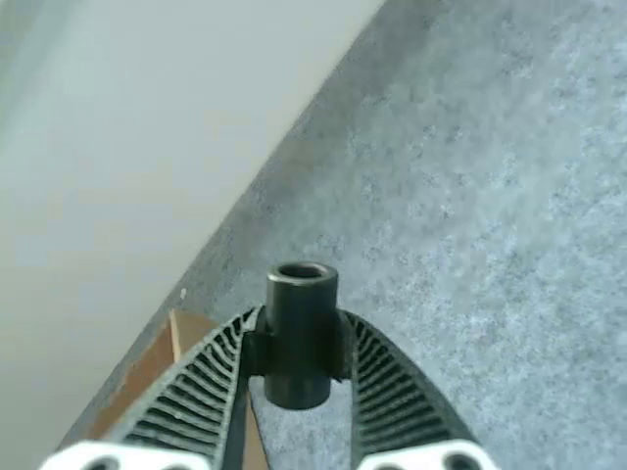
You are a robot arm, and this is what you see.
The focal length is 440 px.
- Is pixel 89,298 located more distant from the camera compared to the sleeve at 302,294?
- Yes.
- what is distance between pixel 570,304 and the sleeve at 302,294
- 11.7 centimeters.
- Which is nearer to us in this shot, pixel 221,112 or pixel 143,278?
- Pixel 221,112.
